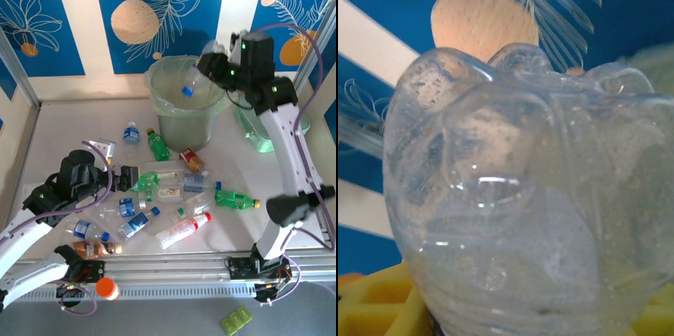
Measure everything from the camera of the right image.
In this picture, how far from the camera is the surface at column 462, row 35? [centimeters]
approx. 41.8 centimeters
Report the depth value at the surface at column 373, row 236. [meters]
approx. 0.746 meters
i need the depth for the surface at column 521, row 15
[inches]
approx. 14.7 inches
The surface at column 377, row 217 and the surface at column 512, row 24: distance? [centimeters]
approx. 62.5 centimeters
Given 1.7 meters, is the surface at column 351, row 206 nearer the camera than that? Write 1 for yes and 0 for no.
1
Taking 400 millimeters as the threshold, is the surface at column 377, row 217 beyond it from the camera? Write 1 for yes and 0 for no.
1
